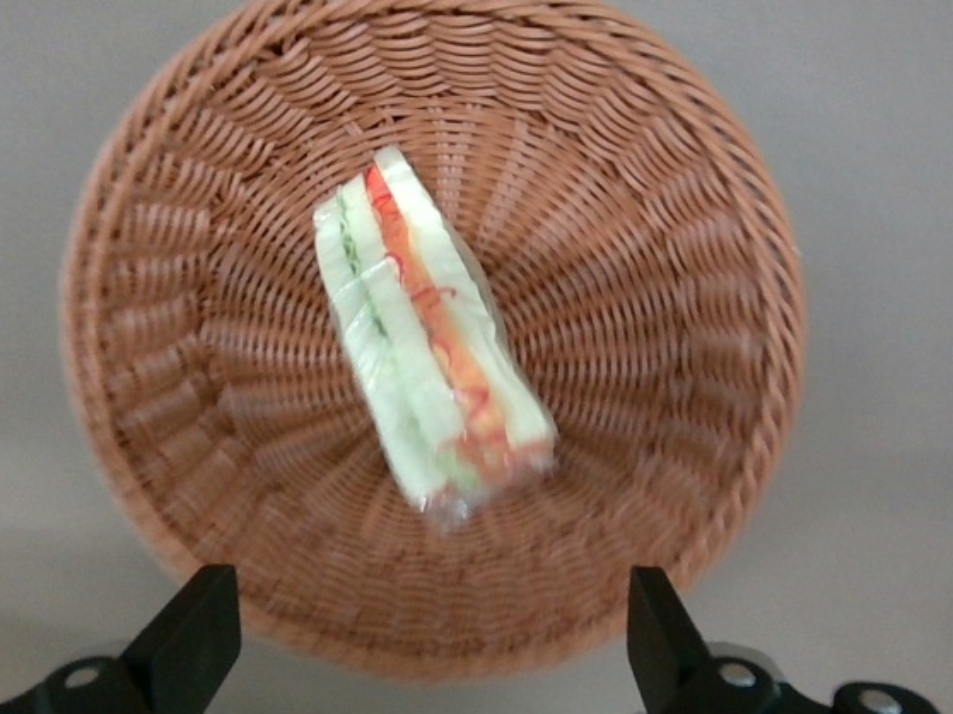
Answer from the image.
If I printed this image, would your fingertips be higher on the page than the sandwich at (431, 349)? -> No.
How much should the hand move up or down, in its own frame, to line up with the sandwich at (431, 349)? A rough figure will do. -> Move the gripper 5 centimeters up.
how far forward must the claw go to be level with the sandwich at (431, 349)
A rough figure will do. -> 6 centimeters from the fingertips.
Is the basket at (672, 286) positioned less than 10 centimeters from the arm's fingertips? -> no
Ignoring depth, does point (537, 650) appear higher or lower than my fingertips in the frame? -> In the frame, point (537, 650) appears lower than the fingertips.
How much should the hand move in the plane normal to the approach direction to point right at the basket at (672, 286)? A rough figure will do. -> The gripper should go 9 centimeters right and 6 centimeters up.
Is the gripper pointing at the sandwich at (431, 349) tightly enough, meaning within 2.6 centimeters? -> no
